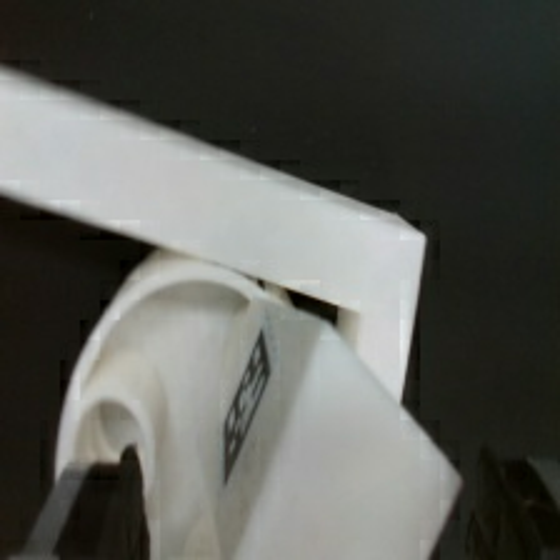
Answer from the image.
The depth of pixel x=538, y=121 is 6.7 in.
As the crow flies, pixel x=156, y=428 to pixel x=191, y=343 is 0.9 in.
Of pixel x=121, y=278 and pixel x=276, y=256, the lower depth value goes to pixel x=276, y=256.
